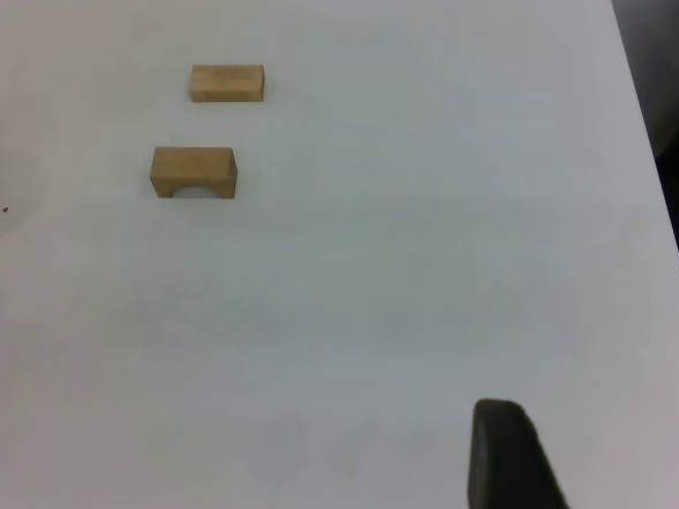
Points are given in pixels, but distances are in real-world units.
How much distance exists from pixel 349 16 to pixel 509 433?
25.54 inches

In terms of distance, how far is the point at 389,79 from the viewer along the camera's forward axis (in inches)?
26.13

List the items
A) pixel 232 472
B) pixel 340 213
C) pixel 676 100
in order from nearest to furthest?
pixel 232 472 < pixel 340 213 < pixel 676 100

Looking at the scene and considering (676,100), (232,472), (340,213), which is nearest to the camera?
(232,472)

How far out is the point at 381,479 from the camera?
1.595ft

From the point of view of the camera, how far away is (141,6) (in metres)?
0.705

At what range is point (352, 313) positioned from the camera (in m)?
0.546

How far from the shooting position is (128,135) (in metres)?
0.628

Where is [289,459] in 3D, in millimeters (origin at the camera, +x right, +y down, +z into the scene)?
(-35, 143, 491)

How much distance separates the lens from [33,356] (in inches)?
20.71

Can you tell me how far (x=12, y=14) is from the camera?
0.697 metres

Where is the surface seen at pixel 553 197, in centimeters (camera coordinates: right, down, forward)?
(18.0, -4.8, 60.1)

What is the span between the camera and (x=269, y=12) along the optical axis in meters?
0.704

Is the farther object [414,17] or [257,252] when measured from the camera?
[414,17]

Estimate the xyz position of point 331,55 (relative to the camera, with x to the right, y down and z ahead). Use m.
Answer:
(-0.007, -0.191, 0.678)

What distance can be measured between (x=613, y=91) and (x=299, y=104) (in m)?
0.289

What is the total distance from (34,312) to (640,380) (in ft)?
1.501

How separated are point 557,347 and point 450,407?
0.317 ft

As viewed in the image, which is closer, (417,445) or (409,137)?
(417,445)

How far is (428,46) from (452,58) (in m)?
0.027

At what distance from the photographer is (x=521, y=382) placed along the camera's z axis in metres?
0.521

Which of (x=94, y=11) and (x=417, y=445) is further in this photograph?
(x=94, y=11)

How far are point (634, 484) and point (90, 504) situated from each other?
36.8 cm
